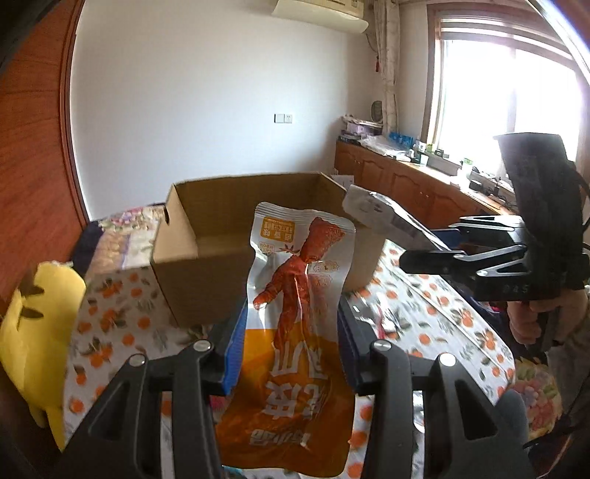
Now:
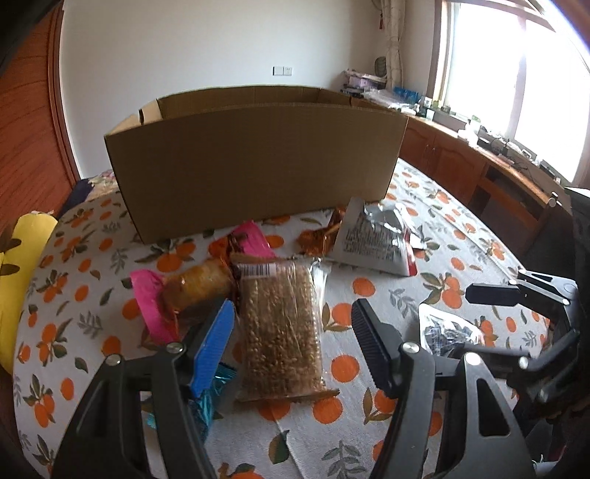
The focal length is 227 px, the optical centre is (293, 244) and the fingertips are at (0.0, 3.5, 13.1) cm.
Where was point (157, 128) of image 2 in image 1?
[194, 262]
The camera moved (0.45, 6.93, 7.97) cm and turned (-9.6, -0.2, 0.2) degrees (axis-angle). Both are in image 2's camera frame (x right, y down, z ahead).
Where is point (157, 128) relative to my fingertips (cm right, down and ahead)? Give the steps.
Match in image 1: (194, 262)
Lens distortion: too large to triangulate
Depth ≈ 13.1 cm
Right of the camera ≈ -10.2 cm
Down from the camera ≈ -8.7 cm
Offset = (right, down, depth) - fingertips = (-10.2, -8.7, 13.1) - (0.0, 3.5, 13.1) = (-10.2, -12.2, 0.0) cm
Would the fingertips close on that exact spot? no
